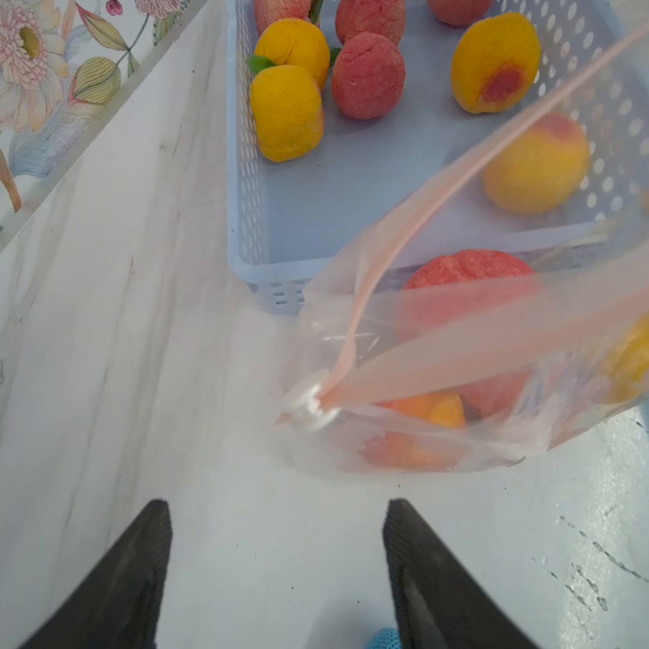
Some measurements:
Query: Would cropping away the left half of the photo leave the peach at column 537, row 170 in it?
Result: Yes.
Query: Compared with panning left, does panning the camera right carry less or more chance of the peach blocking the middle of the view?
Result: More.
